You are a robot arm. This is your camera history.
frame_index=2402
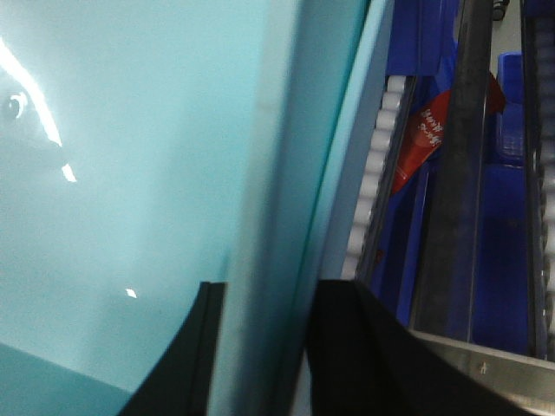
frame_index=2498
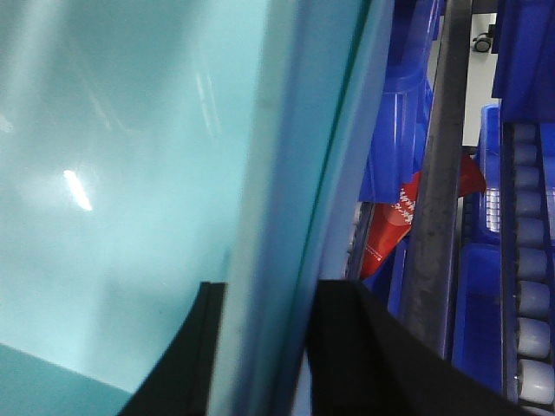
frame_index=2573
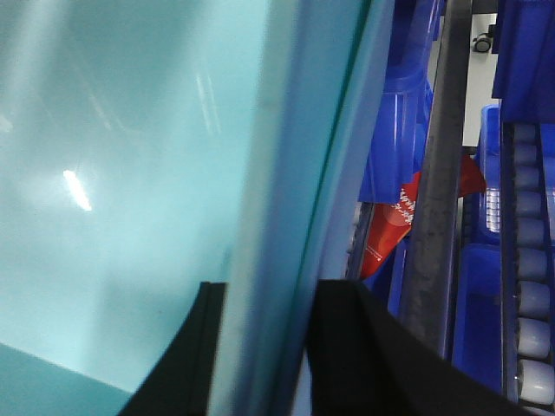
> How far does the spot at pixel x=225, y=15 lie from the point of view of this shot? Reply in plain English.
Approximately 0.226 m.
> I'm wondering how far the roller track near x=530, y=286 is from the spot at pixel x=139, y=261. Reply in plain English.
It's about 0.345 m.
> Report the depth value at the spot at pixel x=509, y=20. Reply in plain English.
Around 0.402 m.
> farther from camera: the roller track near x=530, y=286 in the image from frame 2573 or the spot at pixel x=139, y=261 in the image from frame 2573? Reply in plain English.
The roller track near x=530, y=286 in the image from frame 2573, I'd say.
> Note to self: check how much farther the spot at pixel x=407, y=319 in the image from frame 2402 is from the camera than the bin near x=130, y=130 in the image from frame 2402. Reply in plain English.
The gap is 0.137 m.
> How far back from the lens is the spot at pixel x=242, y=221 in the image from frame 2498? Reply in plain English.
That's 0.079 m.
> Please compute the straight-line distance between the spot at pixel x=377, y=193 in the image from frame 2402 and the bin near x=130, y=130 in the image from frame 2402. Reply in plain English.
0.298 m
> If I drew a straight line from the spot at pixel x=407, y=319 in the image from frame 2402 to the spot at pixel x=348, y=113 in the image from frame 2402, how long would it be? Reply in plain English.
It's about 0.263 m.
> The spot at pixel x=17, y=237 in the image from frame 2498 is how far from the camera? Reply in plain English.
Roughly 0.230 m.
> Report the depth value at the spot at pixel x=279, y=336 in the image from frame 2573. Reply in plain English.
Close to 0.087 m.
